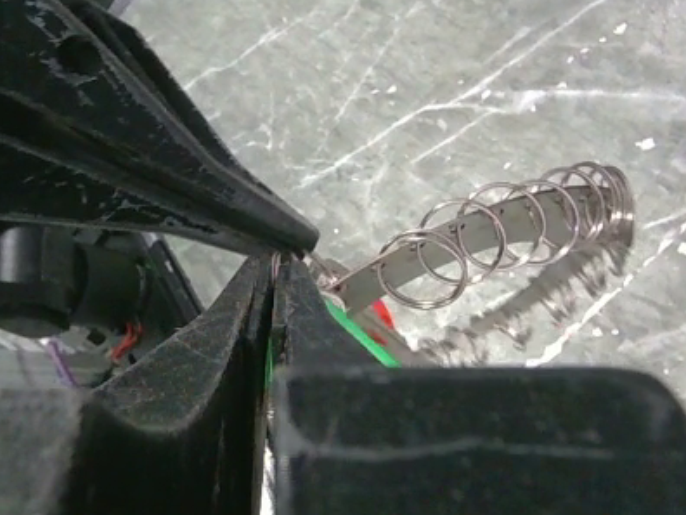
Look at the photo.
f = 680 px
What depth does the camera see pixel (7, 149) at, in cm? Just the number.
11.6
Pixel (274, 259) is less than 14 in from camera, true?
Yes.
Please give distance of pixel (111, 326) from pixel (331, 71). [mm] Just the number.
254
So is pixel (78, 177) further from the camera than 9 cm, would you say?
Yes.
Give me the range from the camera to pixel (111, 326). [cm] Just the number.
51.9
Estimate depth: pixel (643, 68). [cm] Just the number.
37.0
